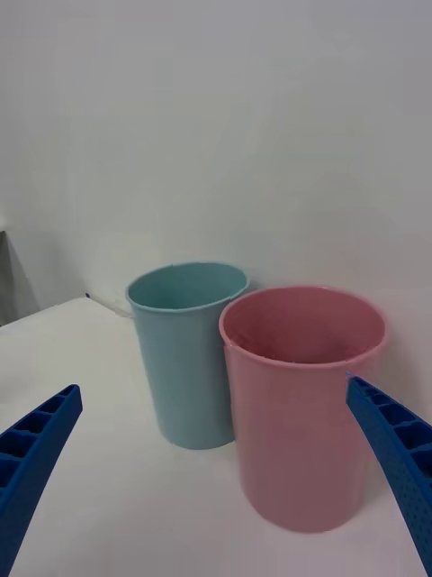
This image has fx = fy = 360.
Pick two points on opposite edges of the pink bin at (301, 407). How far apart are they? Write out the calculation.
Actual size ≈ 26.6 cm
Edges: (296, 285), (331, 529)
Size in pixels = √((331 − 296)² + (529 − 285)²) = 246 px
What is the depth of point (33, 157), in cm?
97.7
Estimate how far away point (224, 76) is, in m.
0.440
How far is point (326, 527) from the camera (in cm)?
37.0
